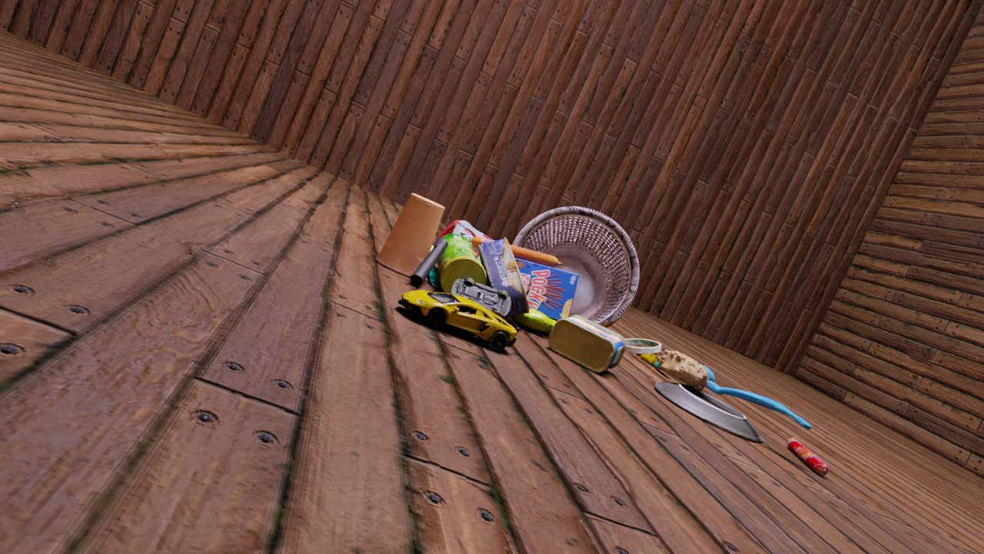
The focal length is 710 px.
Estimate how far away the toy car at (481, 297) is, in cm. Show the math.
Opposite edges: (454, 281), (511, 306)
Actual span parallel to the image plane ≈ 9.1 cm
Span in pixels = √((511 - 454)² + (306 - 281)²) = 62 px
Depth = focal length · actual span / span in pixels = 710 · 9.1 / 62 = 104.2 cm
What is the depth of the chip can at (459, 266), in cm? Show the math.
Opposite edges: (450, 234), (450, 291)
Actual span parallel to the image plane ≈ 9.6 cm
Span in pixels = 291 - 234 = 57 px
Depth = focal length · actual span / span in pixels = 710 · 9.6 / 57 = 119.6 cm
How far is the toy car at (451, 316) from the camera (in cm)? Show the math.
Opposite edges: (401, 295), (516, 338)
Actual span parallel to the image plane ≈ 14.7 cm
Span in pixels = √((516 - 401)² + (338 - 295)²) = 123 px
Depth = focal length · actual span / span in pixels = 710 · 14.7 / 123 = 84.9 cm
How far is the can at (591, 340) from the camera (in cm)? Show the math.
Opposite edges: (553, 326), (620, 359)
Actual span parallel to the image plane ≈ 11.1 cm
Span in pixels = √((620 - 553)² + (359 - 326)²) = 75 px
Depth = focal length · actual span / span in pixels = 710 · 11.1 / 75 = 105.1 cm
